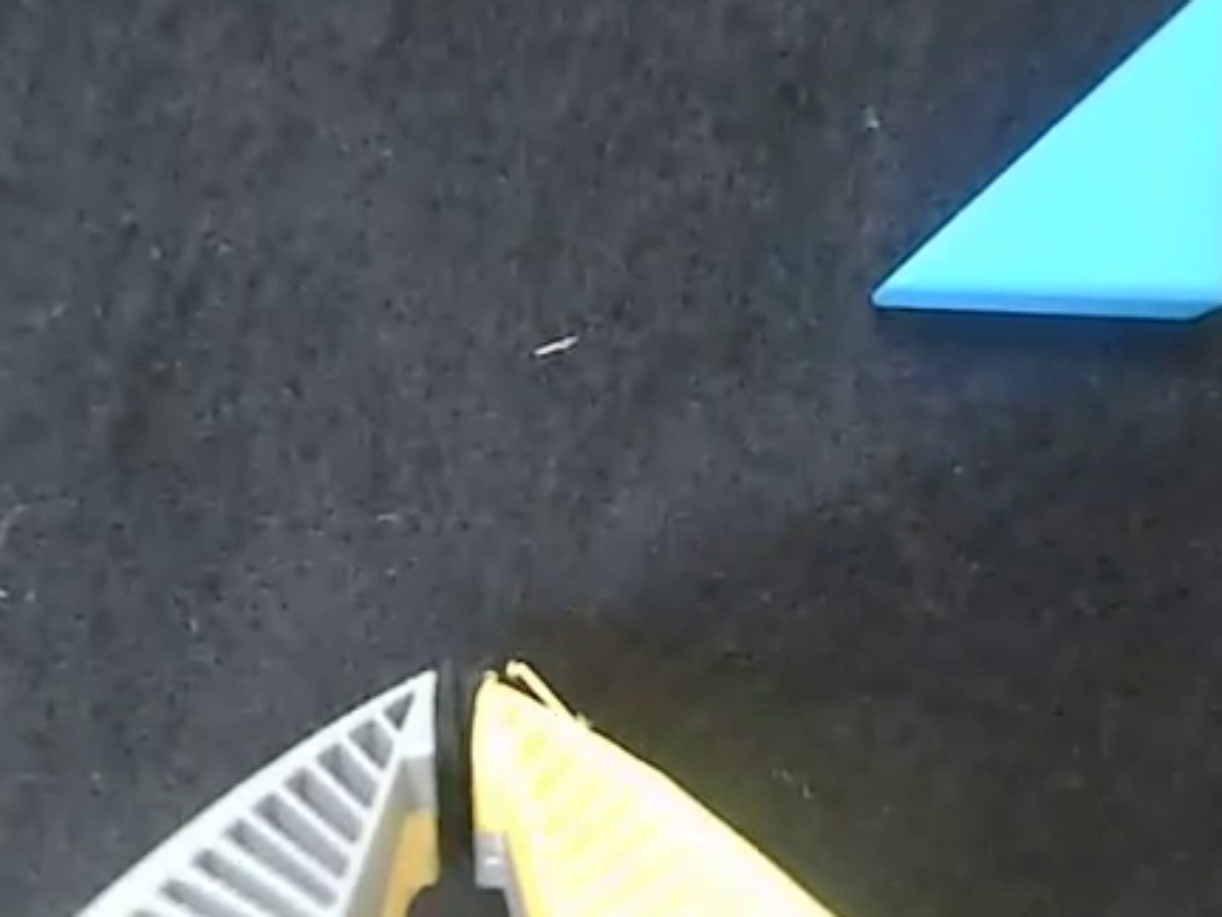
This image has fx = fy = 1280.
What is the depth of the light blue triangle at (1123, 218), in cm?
12.5
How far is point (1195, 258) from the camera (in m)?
0.127
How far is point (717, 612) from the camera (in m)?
0.135
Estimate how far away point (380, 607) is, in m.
0.135
